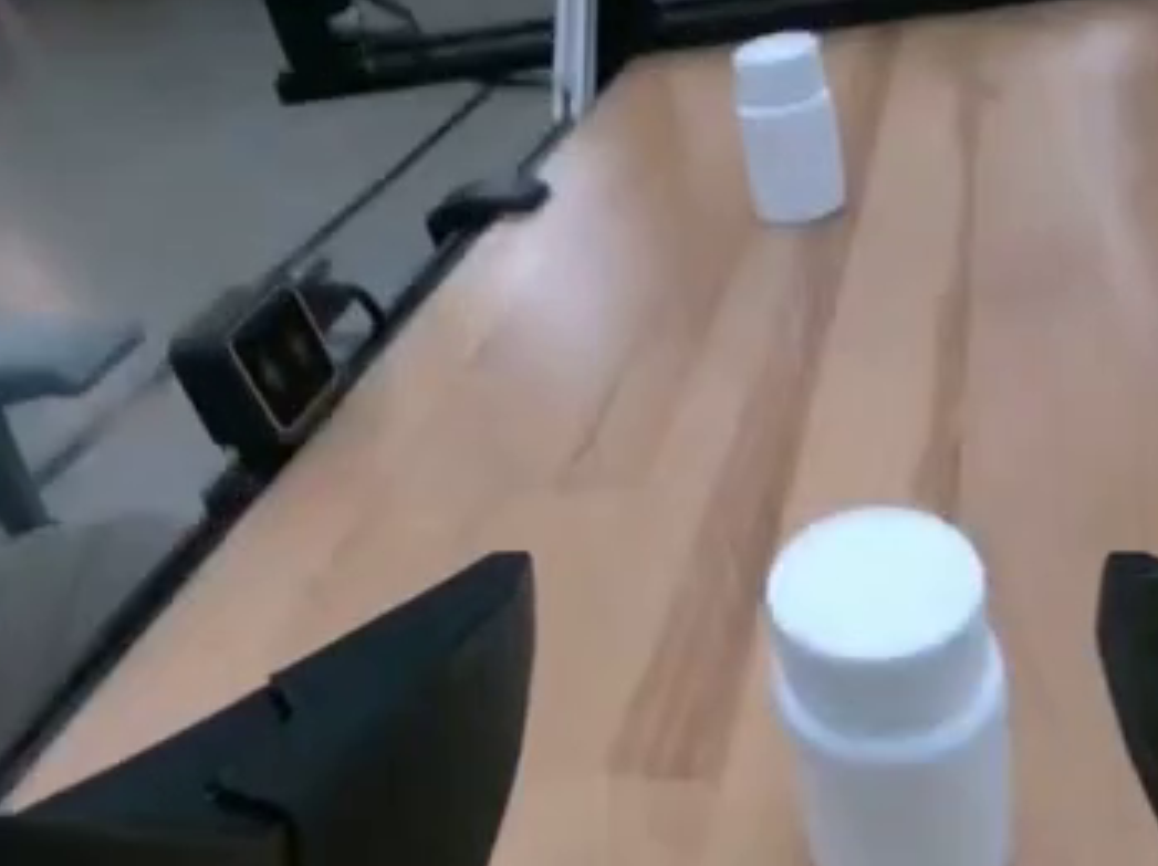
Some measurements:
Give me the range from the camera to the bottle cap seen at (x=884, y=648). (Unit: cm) The bottle cap seen at (x=884, y=648) is at a depth of 16.6 centimeters.
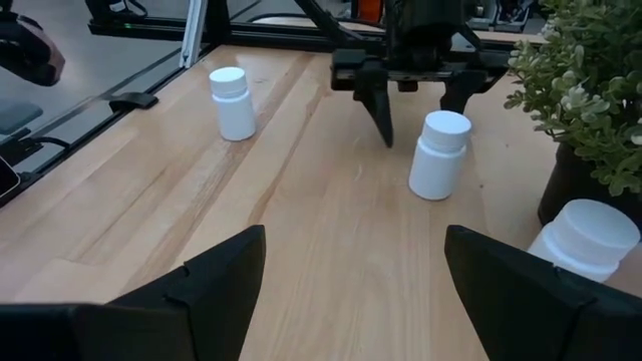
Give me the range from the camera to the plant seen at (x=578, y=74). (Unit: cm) The plant seen at (x=578, y=74) is at a depth of 17.7 centimeters.
